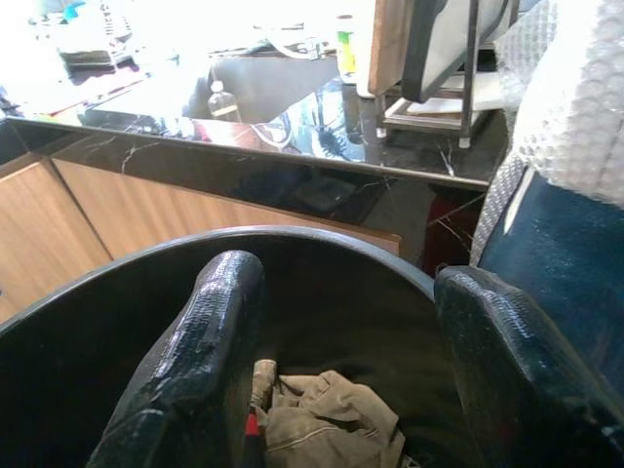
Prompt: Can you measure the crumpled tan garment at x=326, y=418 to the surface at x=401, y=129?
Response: 0.347 metres

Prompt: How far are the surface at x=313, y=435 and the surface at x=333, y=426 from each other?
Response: 0.016 metres

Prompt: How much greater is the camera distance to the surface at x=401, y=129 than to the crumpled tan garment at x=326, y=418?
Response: 0.198 metres

